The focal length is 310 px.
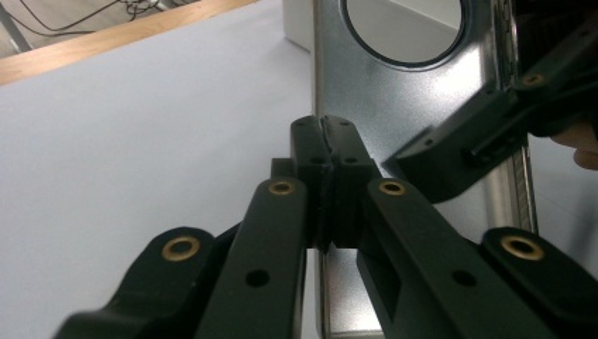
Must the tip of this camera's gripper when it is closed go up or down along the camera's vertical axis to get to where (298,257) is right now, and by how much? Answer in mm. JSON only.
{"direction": "down", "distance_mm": 22}

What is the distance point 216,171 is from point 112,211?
0.08 meters

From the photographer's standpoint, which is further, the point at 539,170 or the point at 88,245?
the point at 539,170

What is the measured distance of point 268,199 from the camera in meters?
0.08

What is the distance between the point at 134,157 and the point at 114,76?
130 mm

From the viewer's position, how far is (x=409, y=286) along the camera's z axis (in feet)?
0.20

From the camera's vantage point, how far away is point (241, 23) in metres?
0.43

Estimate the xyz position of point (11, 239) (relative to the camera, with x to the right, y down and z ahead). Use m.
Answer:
(-0.197, 0.048, 0.209)

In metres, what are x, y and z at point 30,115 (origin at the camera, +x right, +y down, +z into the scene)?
(-0.254, -0.052, 0.287)

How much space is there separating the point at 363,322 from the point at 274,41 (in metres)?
0.37

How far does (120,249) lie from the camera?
0.21 metres

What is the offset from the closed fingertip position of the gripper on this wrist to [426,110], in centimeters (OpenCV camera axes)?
(5.6, -2.3, 3.8)

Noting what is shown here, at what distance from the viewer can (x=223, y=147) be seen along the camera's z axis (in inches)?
10.81

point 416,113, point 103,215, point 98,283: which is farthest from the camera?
point 103,215

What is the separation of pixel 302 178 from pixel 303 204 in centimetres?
1.6

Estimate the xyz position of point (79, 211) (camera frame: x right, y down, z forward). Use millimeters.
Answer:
(-163, 31, 226)

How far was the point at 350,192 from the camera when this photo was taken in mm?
89

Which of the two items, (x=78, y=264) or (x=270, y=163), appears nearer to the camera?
(x=78, y=264)

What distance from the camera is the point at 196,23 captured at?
0.42 m

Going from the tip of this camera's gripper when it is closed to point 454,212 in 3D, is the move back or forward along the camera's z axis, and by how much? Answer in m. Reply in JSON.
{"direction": "forward", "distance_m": 0.039}

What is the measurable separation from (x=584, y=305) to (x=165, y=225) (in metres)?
0.23

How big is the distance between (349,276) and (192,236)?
0.07 meters

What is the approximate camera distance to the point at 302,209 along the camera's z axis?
7.4 centimetres

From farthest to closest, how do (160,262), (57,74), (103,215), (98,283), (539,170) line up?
1. (57,74)
2. (539,170)
3. (103,215)
4. (98,283)
5. (160,262)

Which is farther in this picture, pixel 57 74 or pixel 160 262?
pixel 57 74

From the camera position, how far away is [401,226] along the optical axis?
0.220 ft

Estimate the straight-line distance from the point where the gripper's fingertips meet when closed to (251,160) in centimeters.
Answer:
16.6
